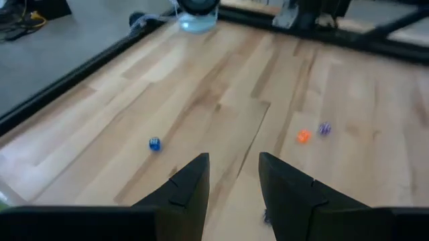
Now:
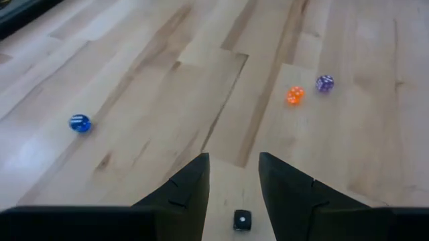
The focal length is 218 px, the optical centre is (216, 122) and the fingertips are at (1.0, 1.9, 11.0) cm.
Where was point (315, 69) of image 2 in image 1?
[318, 118]
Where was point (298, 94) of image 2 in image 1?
[306, 135]
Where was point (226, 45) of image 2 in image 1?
[254, 95]
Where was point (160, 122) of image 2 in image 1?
[210, 147]
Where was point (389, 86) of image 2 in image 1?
[369, 134]
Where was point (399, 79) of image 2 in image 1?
[376, 130]
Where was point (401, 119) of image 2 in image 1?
[376, 158]
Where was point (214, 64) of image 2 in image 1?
[245, 108]
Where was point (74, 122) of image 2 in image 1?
[152, 142]
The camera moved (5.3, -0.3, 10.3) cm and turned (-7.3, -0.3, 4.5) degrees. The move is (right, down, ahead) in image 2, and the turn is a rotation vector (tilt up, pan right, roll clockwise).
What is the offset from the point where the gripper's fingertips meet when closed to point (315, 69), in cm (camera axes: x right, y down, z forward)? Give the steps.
In image 1: (318, 118)
Lens distortion: small
Without the rotation = (318, 118) rotated by (7.3, 0.3, -4.5) degrees = (319, 82)
Disparity in y = 82 − 69 = 13 px
Pixels from centre = 82 − 122 = -40 px
Depth = (focal length × move down − pixels from centre × move ahead) / disparity = (218 × (-0.3) − (-40) × 10.3) / 13 = (-65.4 − (-412)) / 13 = 346.6 / 13 = 26.7 cm
Right of the camera = (x − centre x) × depth / focal length = (315 − 216) × 26.7 / 218 = 12.1 cm
Down from the camera = (y − centre y) × depth / focal length = (69 − 122) × 26.7 / 218 = -6.5 cm
Offset = (right, down, depth) − fingertips = (12.1, -6.5, 26.7) − (1.0, 1.9, 11.0) = (11.1, -8.4, 15.7) cm
Between the fingers? no
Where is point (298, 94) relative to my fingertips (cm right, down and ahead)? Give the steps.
In image 1: (306, 135)
Lens distortion: small
Without the rotation = (306, 135) rotated by (7.3, 0.3, -4.5) degrees = (307, 100)
Disparity in x = 307 − 298 = 9 px, too small to triangulate
Estimated depth ≈ 23.5 cm
Right of the camera = (x − centre x) × depth / focal length = (298 − 216) × 23.5 / 218 = 8.8 cm
Down from the camera = (y − centre y) × depth / focal length = (94 − 122) × 23.5 / 218 = -3.0 cm
Offset = (right, down, depth) − fingertips = (8.8, -3.0, 23.5) − (1.0, 1.9, 11.0) = (7.8, -4.9, 12.5) cm
Between the fingers? no
